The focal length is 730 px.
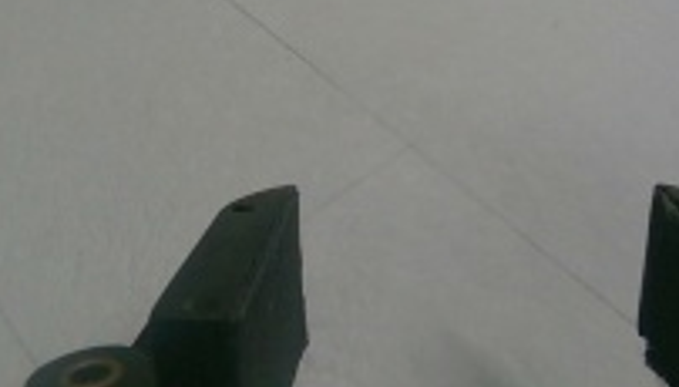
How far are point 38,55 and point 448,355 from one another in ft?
0.456

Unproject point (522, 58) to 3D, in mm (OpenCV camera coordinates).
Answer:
(50, -36, 195)

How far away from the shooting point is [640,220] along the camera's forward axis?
0.525ft

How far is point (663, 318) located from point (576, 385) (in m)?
0.049

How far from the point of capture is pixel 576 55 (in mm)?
194

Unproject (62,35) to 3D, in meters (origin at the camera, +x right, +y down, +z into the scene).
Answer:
(-0.076, -0.044, 0.211)

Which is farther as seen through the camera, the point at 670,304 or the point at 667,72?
the point at 667,72

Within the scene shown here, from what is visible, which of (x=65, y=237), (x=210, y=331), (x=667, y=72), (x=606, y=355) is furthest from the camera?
(x=667, y=72)

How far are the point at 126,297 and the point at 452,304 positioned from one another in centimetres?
6.8

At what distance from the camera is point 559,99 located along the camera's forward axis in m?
0.185

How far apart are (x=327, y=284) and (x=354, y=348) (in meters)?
0.016

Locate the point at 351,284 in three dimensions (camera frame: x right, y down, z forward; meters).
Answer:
(0.003, 0.019, 0.155)

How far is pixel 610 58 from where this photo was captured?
193mm

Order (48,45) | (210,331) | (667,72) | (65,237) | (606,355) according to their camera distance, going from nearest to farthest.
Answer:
(210,331)
(606,355)
(65,237)
(667,72)
(48,45)

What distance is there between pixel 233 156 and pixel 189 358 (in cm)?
11.1

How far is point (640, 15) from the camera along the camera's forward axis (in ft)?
0.666

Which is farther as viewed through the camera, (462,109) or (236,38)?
(236,38)

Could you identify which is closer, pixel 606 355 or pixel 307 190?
pixel 606 355

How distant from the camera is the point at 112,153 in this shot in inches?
7.17

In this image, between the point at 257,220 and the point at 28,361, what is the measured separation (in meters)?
0.082

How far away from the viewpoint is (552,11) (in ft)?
0.675

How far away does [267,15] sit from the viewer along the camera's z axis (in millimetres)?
212

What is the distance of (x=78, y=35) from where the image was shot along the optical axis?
0.689 ft
